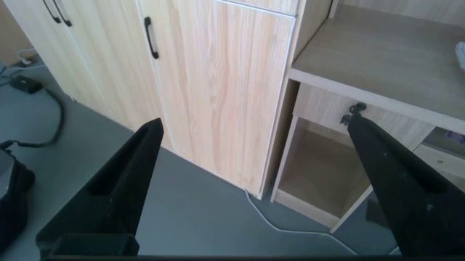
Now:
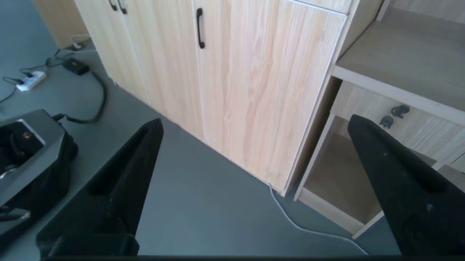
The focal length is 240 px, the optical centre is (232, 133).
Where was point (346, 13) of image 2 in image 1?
[294, 15]
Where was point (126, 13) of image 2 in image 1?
[70, 25]
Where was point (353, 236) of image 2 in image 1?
[331, 230]
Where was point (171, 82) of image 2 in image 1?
[131, 95]
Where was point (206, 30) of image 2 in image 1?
[158, 40]
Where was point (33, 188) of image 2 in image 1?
out of view
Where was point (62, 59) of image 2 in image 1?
[10, 78]
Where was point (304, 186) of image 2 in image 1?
[279, 188]
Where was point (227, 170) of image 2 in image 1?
[200, 180]
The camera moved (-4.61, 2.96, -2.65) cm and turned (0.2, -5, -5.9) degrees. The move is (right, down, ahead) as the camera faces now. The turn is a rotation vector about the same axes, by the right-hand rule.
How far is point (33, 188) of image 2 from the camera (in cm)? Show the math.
In image 1: out of view, so can't triangulate
Estimated depth: about 89.4 cm
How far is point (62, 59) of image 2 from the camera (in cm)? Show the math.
In image 1: (10, 78)
Lens distortion: small
Corrected for the turn = (10, 78) rotated by (-0.2, 5, 5.9) degrees = (52, 63)
Parallax in x = 52 - 62 = -10 px
Pixels from centre = 52 - 232 = -180 px
Depth = (focal length * move right - pixels from centre * move ahead) / parallax = (240 * (-4.61) - (-180) * (-2.65)) / (-10) = (-1106.4 - 477) / (-10) = -1583.4 / (-10) = 158.3 cm
